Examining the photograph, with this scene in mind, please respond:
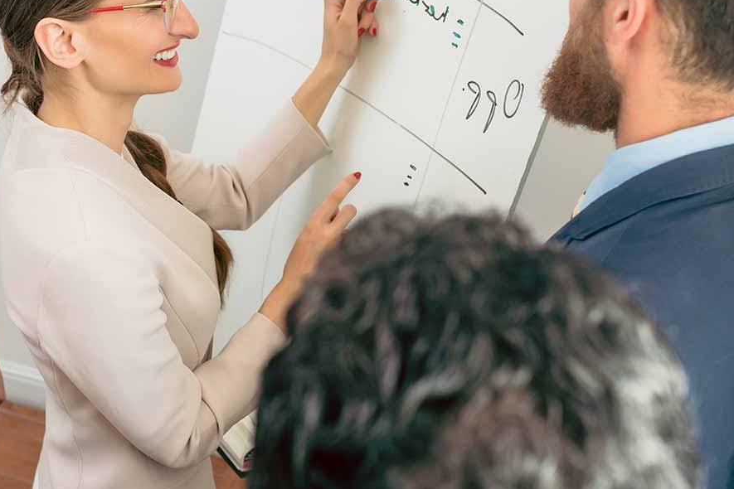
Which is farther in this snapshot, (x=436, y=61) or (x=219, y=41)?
(x=219, y=41)

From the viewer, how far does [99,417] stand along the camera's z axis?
1.45 m

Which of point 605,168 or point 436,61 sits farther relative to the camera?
point 436,61

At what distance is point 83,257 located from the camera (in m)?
1.27

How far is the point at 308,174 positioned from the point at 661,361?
4.56 feet

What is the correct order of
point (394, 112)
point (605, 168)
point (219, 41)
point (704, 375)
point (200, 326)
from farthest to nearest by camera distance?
point (219, 41)
point (394, 112)
point (200, 326)
point (605, 168)
point (704, 375)

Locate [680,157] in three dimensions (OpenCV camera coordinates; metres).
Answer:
(0.32, -0.09, 1.10)

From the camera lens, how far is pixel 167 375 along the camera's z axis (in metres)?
1.32

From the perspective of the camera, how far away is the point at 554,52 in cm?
154

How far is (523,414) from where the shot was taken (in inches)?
19.5

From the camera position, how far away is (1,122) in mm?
2615

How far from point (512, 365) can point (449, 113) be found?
1.17m

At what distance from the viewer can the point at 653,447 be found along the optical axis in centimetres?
52

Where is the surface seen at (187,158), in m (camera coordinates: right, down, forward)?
(-0.31, -0.15, 1.76)

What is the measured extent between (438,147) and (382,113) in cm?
14

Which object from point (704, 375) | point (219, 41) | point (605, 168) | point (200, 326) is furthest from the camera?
point (219, 41)

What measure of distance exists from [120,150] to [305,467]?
109cm

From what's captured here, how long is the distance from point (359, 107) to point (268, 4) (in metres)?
0.33

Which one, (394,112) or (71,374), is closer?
(71,374)

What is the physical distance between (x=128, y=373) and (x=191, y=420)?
0.14 m

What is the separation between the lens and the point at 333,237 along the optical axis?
161cm

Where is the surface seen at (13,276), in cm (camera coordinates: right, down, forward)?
(-48, 4, 136)

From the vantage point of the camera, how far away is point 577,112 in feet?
4.17
